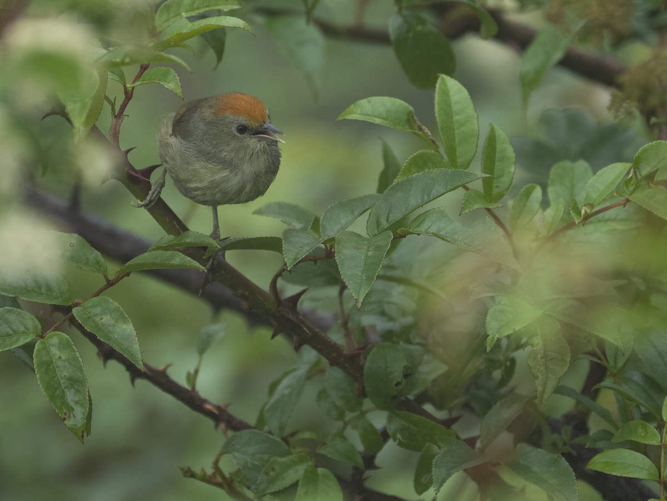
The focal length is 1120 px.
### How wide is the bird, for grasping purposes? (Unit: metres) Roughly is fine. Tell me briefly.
0.05m or so.

